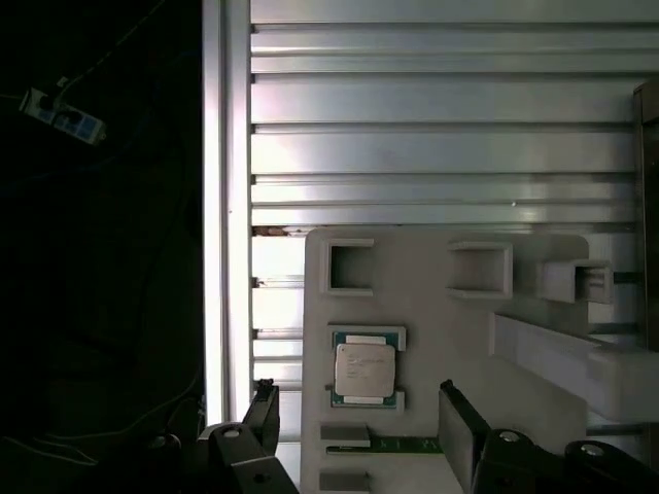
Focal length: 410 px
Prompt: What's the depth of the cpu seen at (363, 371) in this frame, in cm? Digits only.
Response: 29.3

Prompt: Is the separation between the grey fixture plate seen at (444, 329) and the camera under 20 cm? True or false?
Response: False

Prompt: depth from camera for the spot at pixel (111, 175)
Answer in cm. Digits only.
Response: 112.4

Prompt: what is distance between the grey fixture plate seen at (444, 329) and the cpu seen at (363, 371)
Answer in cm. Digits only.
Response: 6.9

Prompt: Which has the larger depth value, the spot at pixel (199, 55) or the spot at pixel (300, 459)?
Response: spot at pixel (199, 55)

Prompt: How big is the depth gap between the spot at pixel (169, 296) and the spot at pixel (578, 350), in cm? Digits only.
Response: 93.2

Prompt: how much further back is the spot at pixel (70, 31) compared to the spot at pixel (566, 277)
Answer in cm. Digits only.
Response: 85.3

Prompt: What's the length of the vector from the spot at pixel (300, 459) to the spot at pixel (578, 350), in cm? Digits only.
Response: 21.6

